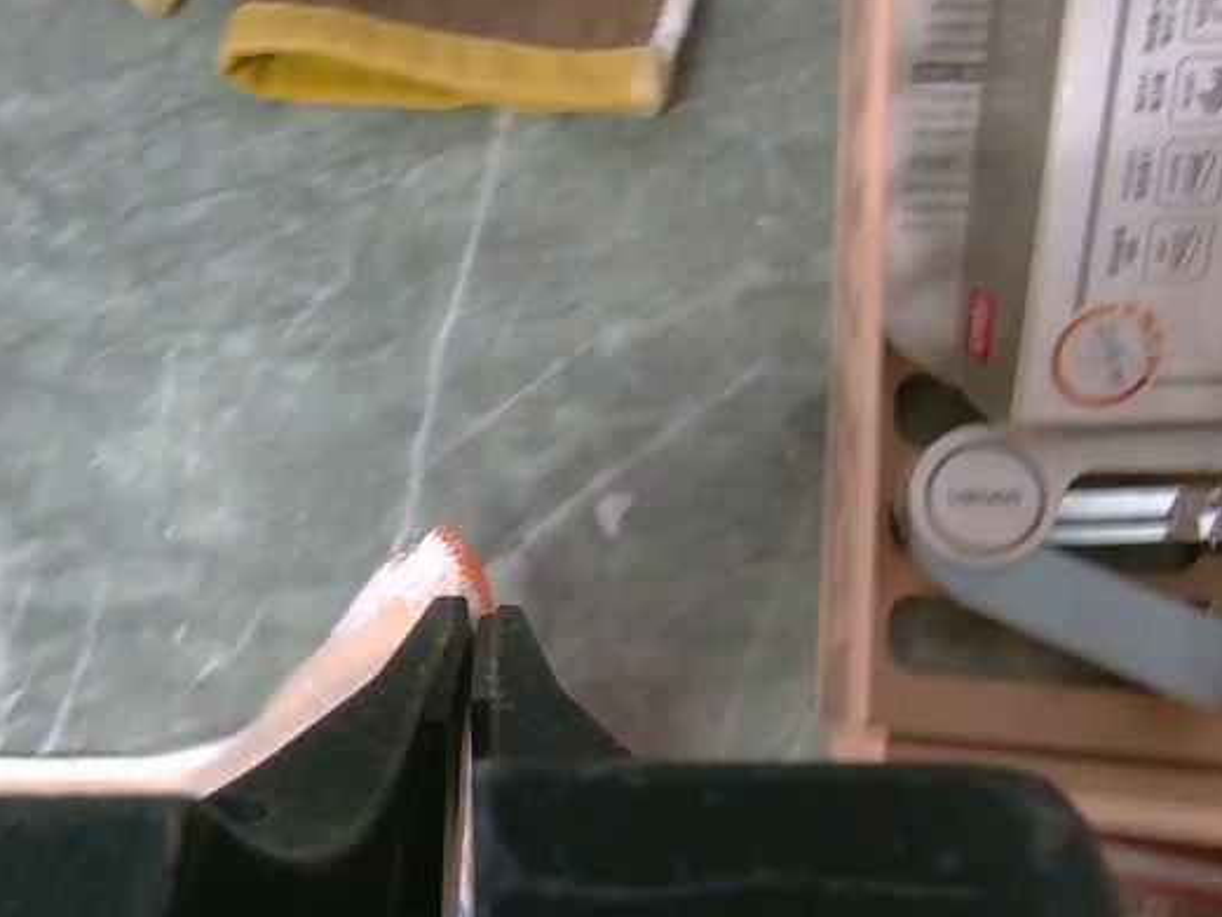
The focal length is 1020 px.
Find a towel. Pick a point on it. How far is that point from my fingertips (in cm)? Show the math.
Where the fingertips would meet: at (478, 630), depth ~ 14.9 cm
Towel: at (552, 38), depth ~ 24.4 cm
Ahead = object depth - fingertip depth = 24.4 - 14.9 = 9.5 cm
Right of the fingertips ~ 1.4 cm
Down from the fingertips ~ -13.0 cm
Straight-line distance = sqrt(ahead**2 + right**2 + down**2) = sqrt(9.5**2 + 1.4**2 + (-13.0)**2) = 16.2 cm
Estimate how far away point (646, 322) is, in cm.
24.0
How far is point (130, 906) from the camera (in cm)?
3.2
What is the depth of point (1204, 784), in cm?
18.8
